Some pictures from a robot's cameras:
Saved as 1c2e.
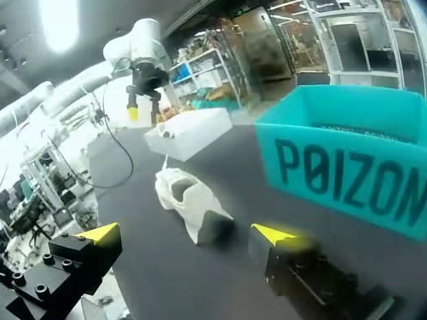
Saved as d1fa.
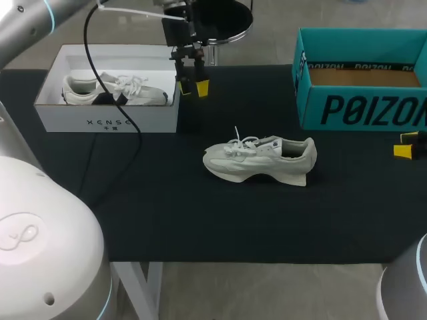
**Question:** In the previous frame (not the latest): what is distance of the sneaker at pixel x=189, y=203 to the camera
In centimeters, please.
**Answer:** 29.7

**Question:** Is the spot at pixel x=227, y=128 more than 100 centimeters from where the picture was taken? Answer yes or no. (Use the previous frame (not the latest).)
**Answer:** no

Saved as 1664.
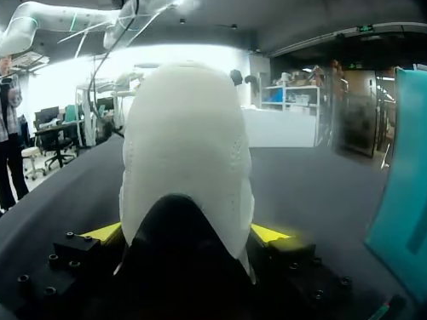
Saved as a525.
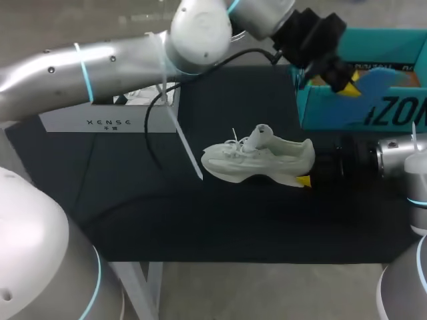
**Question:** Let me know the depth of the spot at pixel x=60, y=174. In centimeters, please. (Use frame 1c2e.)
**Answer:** 293.4

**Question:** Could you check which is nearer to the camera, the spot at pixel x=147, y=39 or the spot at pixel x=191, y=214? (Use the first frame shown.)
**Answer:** spot at pixel x=191, y=214

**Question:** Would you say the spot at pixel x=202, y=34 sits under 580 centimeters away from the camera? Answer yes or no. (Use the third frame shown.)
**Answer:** yes

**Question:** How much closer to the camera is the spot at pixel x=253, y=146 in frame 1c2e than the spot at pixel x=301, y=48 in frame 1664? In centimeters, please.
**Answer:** 290.4

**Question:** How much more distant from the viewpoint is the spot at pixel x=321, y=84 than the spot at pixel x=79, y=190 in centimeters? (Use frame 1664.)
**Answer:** 256.4

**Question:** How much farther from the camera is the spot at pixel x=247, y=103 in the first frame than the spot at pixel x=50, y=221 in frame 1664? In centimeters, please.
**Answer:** 340.0

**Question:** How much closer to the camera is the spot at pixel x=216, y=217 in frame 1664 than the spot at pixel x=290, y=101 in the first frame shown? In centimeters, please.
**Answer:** 35.6

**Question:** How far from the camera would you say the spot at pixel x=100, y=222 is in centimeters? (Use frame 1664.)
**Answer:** 14.0

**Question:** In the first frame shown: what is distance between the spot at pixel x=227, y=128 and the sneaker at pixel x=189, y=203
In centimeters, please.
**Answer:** 55.9

